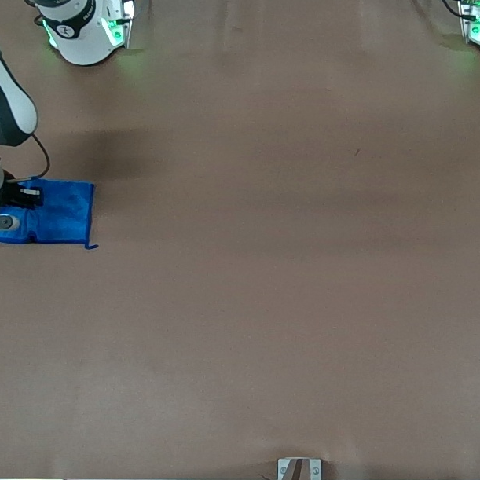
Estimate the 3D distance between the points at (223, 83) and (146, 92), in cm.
19.1
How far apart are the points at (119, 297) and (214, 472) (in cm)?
40.4
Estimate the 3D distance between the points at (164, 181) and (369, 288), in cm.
52.7
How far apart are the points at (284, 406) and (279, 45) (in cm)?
86.1
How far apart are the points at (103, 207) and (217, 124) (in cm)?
32.7
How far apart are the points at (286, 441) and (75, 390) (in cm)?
43.4
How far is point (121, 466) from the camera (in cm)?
97.6
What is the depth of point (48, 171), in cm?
117.7
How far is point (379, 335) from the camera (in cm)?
105.5
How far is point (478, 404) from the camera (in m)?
1.003
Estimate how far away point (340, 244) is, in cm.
112.5
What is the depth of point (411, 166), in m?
1.184
